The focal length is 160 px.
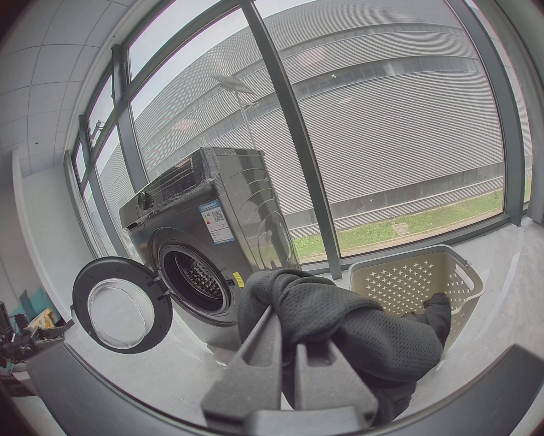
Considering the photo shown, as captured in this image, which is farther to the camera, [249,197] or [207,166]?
[249,197]

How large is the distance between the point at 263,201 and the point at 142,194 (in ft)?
1.36

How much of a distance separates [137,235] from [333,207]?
3.302 feet

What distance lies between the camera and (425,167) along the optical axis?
0.68 meters

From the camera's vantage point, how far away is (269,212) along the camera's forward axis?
0.61 metres

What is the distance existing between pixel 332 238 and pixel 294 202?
305mm

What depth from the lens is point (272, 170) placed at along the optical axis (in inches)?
37.20

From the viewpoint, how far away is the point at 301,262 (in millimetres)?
1113

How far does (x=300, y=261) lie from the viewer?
1.11 m

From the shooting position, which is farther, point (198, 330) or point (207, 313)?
point (198, 330)

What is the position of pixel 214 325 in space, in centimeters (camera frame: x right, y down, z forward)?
(-25.2, 46.0, 61.2)

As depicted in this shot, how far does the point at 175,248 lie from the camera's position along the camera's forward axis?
19.84 inches

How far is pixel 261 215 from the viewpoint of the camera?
55.1 cm

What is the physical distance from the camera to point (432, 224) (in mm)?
759

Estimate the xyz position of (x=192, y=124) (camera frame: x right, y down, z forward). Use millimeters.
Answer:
(-575, -661, 1018)

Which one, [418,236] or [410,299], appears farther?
[418,236]

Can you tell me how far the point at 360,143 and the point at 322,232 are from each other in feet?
1.76
